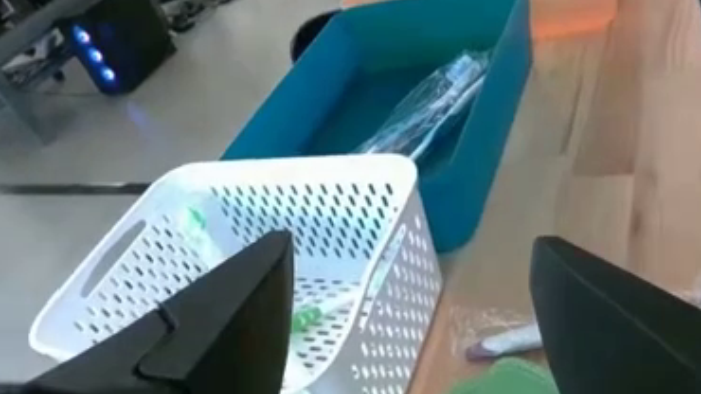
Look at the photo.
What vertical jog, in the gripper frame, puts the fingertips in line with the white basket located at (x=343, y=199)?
It's 9.0 centimetres down.
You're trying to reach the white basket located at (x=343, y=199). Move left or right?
Easy: left.
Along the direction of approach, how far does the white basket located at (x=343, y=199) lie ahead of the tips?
Something like 24.1 centimetres.
